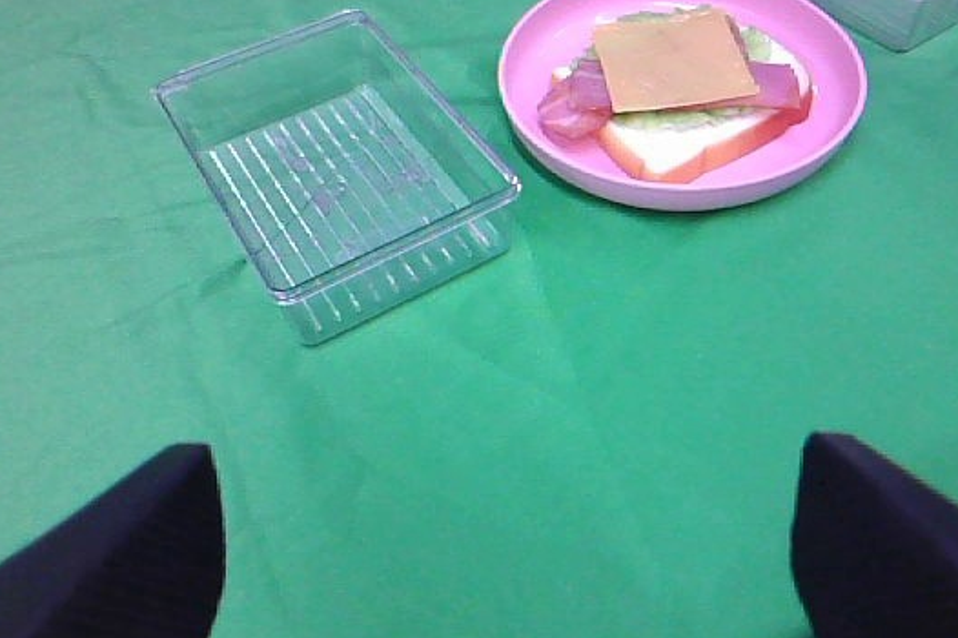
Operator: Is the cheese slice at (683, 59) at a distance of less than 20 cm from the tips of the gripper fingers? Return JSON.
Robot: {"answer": false}
